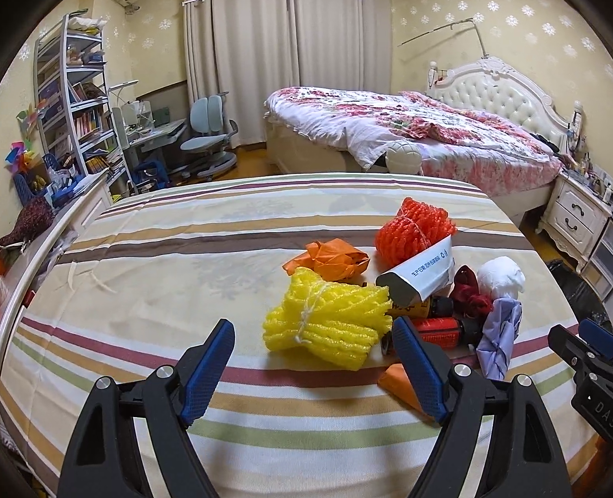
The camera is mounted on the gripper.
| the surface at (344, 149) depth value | 26.9 inches. |
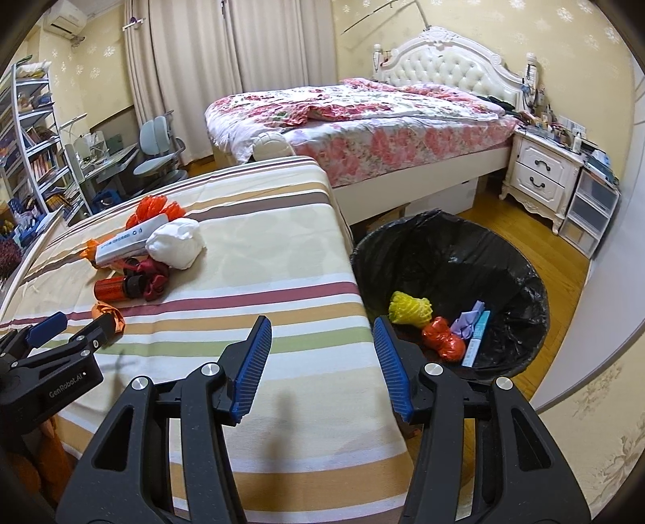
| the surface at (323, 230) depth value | 9.6 inches. |
